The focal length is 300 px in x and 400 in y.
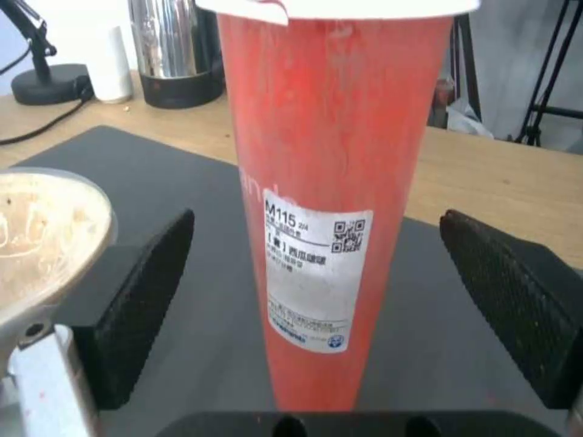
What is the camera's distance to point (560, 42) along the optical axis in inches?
73.59

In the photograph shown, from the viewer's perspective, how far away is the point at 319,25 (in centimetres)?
6.7

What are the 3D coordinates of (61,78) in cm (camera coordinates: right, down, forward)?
(-45.8, -20.4, 58.1)

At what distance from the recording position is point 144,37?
50.3 centimetres

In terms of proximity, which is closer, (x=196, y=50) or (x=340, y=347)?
(x=340, y=347)

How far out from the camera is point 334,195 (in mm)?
91

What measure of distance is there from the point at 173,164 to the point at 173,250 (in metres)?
0.325

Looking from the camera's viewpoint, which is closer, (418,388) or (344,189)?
(344,189)

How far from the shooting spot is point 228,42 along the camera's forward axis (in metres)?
0.083

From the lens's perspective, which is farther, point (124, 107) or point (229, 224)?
point (124, 107)

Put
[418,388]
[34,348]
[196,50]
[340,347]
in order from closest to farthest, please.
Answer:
[34,348], [340,347], [418,388], [196,50]

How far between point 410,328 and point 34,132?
574 mm

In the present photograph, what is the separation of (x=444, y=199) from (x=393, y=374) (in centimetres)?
20.6

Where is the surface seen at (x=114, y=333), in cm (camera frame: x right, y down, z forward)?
(-4.4, 2.2, 7.1)

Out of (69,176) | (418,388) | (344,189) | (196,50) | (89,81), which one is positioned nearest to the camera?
(344,189)

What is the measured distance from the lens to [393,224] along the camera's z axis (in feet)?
0.355

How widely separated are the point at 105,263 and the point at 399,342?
19.5 cm

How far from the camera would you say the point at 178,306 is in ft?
0.780

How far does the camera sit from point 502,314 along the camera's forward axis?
0.092 meters

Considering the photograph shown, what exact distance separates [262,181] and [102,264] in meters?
0.050

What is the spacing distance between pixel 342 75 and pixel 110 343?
7.4 cm

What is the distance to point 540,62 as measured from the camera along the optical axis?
2.170 metres

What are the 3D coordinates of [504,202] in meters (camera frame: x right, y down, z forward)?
(0.247, -0.012, 0.343)
